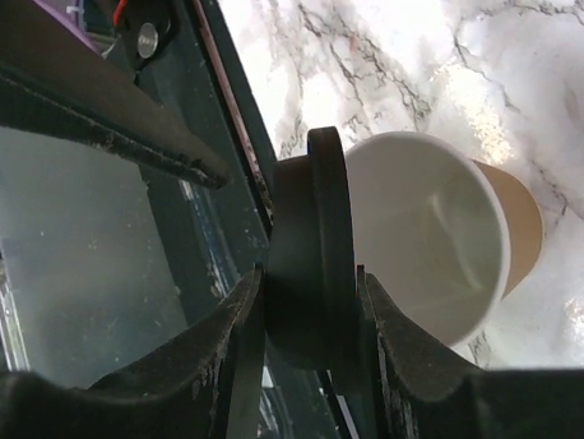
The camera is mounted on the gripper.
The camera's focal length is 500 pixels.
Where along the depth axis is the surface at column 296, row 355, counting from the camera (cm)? Around 14.0 centimetres.
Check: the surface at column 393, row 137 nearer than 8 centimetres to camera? No.
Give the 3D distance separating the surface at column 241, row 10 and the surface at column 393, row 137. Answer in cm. Around 23.9 centimetres.
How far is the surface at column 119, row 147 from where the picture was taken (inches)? Around 4.7 inches.
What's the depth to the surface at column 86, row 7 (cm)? Around 53.5 centimetres.
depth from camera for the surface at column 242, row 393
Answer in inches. Around 3.8 inches.
